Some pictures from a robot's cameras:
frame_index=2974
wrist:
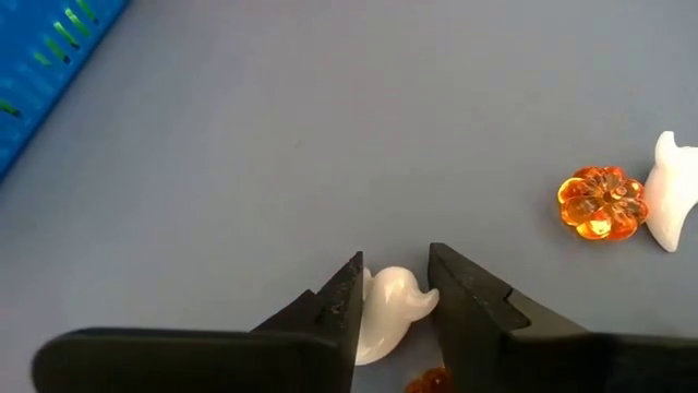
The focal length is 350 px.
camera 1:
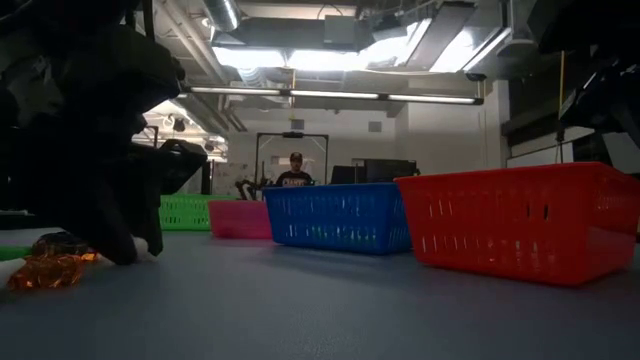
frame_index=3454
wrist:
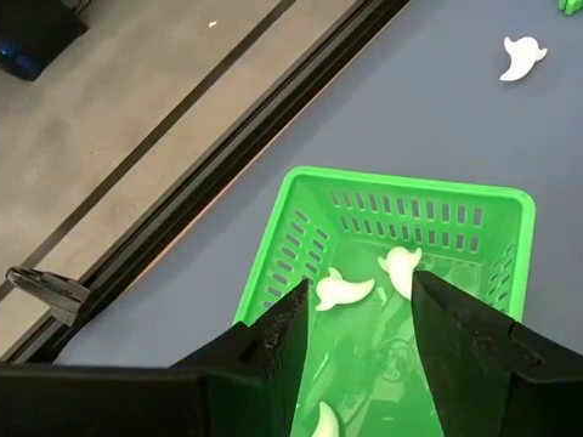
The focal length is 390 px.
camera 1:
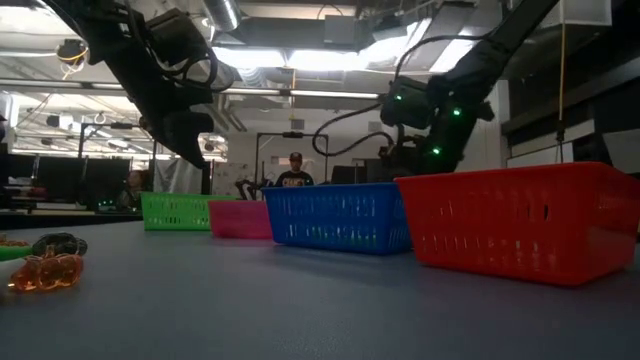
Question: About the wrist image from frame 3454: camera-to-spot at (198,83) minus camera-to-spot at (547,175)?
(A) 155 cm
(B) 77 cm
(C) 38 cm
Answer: (A)

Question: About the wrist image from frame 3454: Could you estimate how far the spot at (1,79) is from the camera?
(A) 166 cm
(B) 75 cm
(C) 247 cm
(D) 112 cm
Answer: (C)

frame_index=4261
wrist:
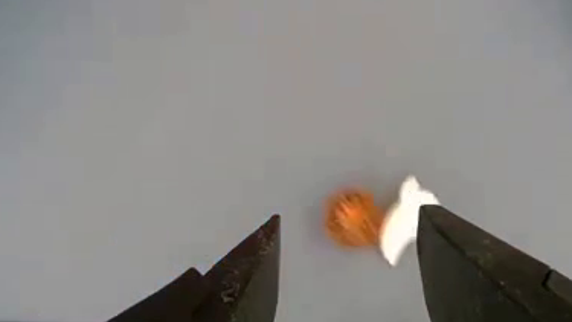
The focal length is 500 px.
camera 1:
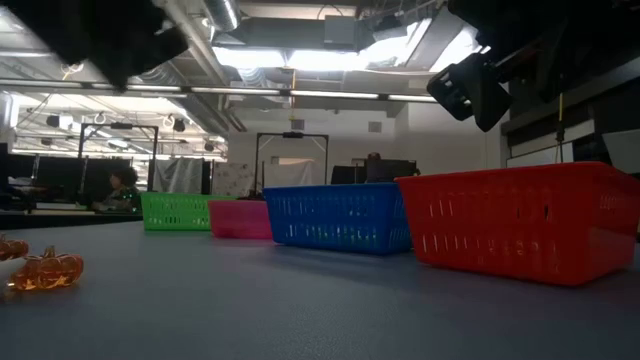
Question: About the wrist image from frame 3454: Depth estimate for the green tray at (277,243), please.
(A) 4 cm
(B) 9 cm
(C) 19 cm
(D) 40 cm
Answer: (C)

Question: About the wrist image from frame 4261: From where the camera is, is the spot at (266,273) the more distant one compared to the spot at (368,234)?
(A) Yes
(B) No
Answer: (B)

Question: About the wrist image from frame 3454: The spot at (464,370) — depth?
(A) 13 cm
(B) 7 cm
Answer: (B)

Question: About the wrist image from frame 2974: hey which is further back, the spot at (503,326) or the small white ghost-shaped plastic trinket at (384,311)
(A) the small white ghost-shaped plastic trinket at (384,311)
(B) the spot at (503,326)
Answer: (A)

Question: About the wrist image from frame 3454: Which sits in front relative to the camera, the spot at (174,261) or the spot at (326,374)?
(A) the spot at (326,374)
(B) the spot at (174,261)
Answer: (A)

